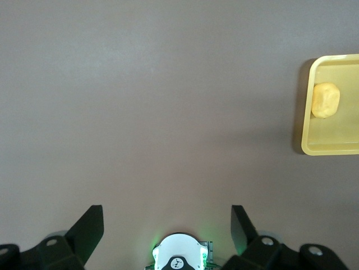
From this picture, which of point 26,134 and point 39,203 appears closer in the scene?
point 26,134

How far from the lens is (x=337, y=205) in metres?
0.655

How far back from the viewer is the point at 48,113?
0.611 m

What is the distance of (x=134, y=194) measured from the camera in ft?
2.203

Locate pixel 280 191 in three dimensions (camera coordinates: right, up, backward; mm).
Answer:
(298, -163, -651)

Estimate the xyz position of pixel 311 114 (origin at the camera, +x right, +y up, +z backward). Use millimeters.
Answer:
(356, 62, -589)

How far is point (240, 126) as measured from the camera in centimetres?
60.4

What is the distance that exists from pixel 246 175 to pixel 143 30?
0.486 m

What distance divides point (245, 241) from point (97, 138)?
0.582 metres

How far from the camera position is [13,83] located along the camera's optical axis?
23.28 inches

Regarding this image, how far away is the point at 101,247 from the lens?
0.730m

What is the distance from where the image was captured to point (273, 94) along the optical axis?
57.9 centimetres

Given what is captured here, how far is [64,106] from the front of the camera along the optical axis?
0.604 meters

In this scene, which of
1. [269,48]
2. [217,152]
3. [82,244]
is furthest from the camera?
[217,152]

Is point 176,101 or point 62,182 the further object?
point 62,182

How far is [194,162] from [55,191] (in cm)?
44.7

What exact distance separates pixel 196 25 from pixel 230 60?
122 mm
